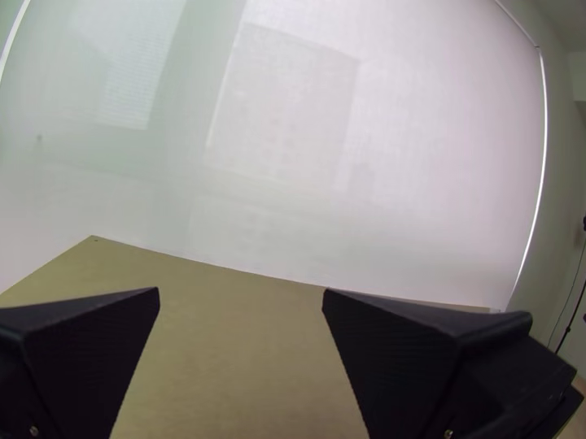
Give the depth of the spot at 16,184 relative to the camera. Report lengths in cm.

about 41.2 cm

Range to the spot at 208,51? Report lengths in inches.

about 18.6 in

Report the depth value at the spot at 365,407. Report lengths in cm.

about 7.4 cm

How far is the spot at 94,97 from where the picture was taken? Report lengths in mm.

about 429 mm

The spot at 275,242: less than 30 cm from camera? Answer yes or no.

no

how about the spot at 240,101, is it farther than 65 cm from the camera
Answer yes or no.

no

